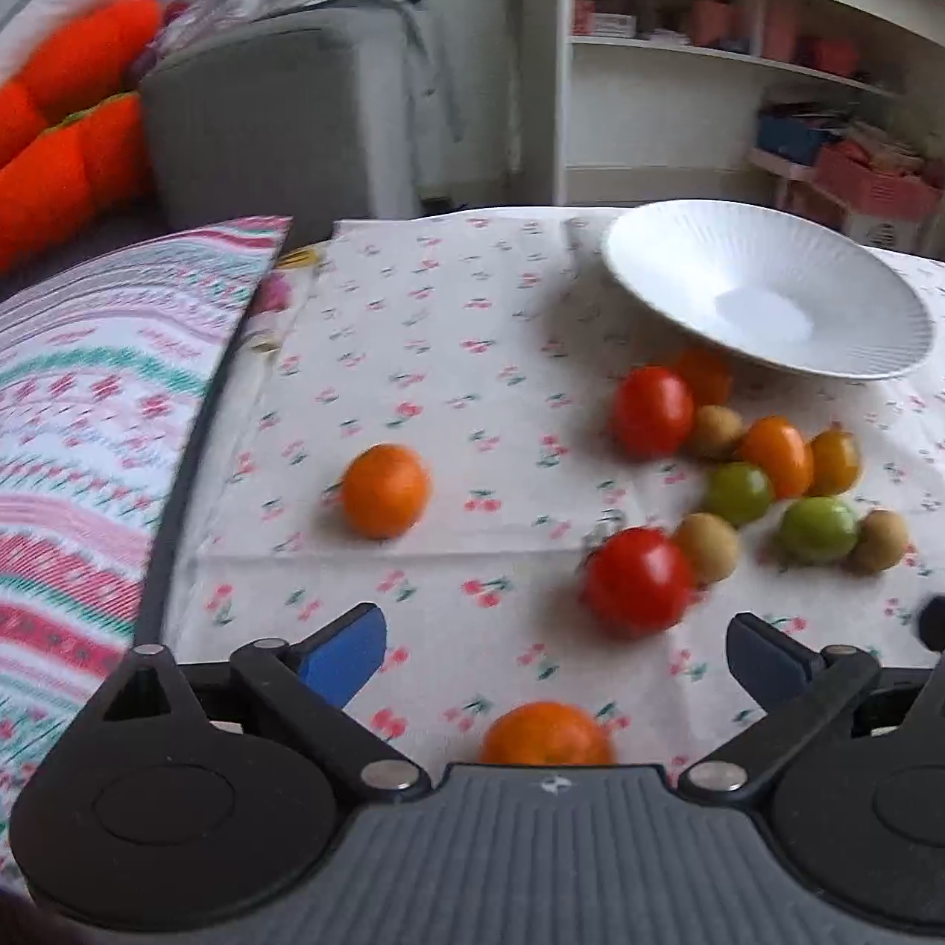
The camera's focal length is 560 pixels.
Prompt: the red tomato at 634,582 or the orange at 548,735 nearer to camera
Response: The orange

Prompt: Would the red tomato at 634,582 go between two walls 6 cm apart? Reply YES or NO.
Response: YES

